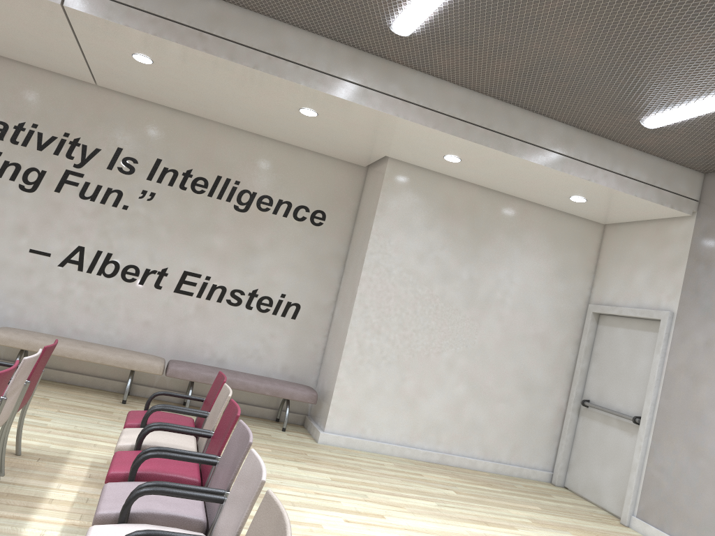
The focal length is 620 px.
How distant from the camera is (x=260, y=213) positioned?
7.94 m

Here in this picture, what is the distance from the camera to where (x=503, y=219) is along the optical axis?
7.97 metres

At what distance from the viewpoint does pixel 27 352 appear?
6996 millimetres

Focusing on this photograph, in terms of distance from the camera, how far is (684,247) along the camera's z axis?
22.9 feet

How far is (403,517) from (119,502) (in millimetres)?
2969

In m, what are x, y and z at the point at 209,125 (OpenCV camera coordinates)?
(-1.85, -1.79, 7.76)

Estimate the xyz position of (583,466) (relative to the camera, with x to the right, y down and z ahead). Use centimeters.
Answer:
(283, 248, 775)

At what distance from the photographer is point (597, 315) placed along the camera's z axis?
8146mm

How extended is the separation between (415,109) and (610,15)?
208 centimetres

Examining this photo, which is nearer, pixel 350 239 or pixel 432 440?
pixel 432 440

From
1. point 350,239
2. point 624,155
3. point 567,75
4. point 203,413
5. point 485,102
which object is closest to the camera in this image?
point 203,413

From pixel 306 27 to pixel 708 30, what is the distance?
10.6 ft

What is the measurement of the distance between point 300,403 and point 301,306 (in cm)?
128

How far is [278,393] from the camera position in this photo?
743 cm

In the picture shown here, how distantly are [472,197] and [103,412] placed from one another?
493 cm

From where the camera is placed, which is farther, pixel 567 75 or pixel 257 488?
pixel 567 75

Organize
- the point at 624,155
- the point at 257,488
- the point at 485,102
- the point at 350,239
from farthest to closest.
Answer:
the point at 350,239
the point at 624,155
the point at 485,102
the point at 257,488

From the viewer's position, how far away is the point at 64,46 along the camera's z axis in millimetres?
6170

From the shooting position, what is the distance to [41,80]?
7221mm

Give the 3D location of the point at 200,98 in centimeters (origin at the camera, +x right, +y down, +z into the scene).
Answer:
(-174, -189, 688)

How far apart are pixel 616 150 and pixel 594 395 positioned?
3.14m

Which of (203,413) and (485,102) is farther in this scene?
(485,102)

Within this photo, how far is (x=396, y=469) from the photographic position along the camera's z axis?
6.87m
